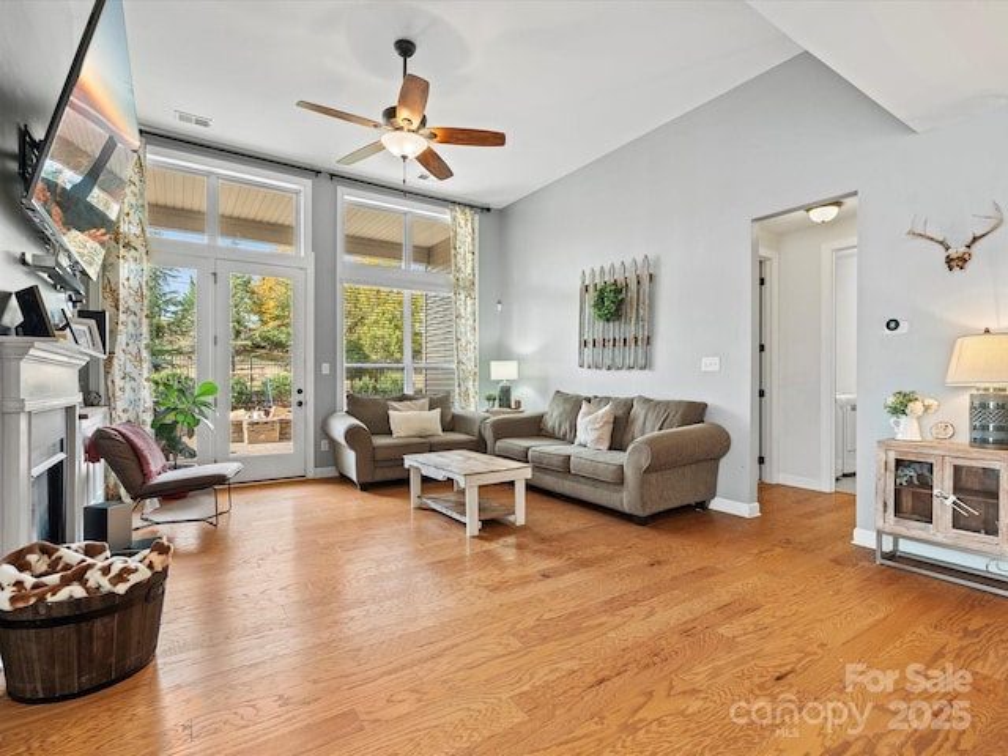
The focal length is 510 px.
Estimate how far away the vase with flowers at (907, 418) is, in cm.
295.9
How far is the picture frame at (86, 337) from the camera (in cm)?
339.0
